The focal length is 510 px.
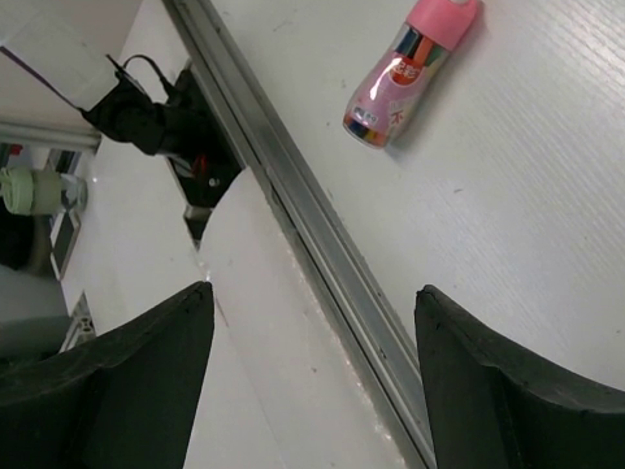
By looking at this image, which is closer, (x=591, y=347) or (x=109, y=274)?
(x=591, y=347)

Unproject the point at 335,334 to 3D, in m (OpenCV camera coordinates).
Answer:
(0.022, 0.091, 0.467)

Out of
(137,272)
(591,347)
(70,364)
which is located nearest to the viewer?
(70,364)

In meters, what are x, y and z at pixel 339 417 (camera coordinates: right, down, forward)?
(0.025, 0.166, 0.462)

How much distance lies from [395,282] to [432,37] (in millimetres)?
195

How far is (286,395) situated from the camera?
0.519 meters

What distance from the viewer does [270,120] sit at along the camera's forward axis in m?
0.558

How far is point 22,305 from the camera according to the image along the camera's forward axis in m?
2.614

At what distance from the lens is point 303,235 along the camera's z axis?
51.7cm

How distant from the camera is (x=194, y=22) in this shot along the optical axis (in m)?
0.700

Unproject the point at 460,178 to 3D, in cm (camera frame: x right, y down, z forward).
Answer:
(11.2, -4.2, 38.2)

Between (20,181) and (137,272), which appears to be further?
(20,181)

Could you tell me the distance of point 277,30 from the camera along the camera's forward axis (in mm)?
553

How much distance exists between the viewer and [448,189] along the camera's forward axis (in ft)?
1.279

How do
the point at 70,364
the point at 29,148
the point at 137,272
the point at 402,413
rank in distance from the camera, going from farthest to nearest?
the point at 29,148
the point at 137,272
the point at 402,413
the point at 70,364

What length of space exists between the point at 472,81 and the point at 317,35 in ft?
0.625

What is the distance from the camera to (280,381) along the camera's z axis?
527mm

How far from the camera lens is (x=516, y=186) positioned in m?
0.350

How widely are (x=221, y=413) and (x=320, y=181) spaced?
313 mm

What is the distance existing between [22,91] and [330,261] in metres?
0.627

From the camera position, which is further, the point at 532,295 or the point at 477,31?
the point at 477,31

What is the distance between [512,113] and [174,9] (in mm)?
570

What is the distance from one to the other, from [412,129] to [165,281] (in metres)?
0.446
